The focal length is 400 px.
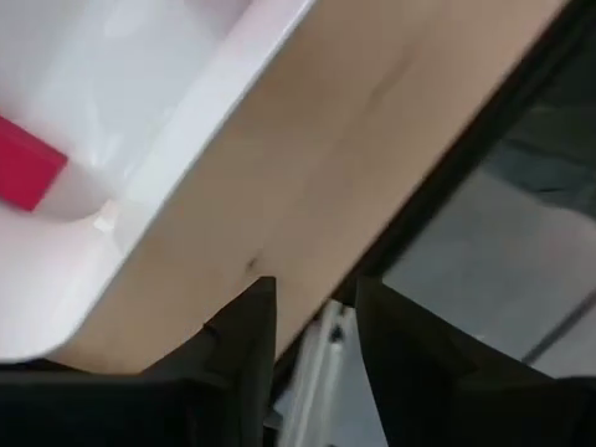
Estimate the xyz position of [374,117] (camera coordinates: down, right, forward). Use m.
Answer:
(-0.050, 0.036, 0.190)

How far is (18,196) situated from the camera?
0.16m

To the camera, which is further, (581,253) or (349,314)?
(581,253)

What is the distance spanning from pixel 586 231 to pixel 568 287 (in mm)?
215

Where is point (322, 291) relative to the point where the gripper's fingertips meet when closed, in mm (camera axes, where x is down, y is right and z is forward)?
(19, 7, 122)

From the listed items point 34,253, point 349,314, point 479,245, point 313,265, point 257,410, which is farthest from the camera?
point 479,245

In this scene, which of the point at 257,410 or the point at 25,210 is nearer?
the point at 257,410

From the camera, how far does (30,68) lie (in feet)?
0.49

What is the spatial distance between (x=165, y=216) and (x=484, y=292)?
134.7cm

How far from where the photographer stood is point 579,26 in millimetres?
188

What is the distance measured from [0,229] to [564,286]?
64.15 inches

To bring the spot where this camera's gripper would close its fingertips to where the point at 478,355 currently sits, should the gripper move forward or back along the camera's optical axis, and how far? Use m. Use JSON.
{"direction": "back", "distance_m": 0.044}

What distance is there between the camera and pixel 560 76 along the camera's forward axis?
0.650ft

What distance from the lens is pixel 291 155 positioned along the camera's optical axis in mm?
190

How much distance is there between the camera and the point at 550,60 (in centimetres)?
19.3

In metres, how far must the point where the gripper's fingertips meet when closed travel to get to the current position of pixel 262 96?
0.10

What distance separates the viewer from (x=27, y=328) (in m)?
0.13

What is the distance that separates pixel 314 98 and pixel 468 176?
95 millimetres

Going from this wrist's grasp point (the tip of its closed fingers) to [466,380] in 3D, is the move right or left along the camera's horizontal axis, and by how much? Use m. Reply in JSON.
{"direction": "right", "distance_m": 0.018}

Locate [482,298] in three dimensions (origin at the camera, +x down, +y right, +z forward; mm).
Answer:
(249, 609, 1341)

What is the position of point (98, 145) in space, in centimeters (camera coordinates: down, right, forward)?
(-3.3, -8.4, 16.6)

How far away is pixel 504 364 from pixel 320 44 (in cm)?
14.6

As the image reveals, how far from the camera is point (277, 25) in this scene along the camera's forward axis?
15.4 centimetres

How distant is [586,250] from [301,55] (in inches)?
59.80

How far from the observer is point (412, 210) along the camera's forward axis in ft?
0.71

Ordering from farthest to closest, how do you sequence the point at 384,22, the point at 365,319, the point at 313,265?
the point at 313,265 > the point at 384,22 > the point at 365,319

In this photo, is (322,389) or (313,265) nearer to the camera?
(313,265)
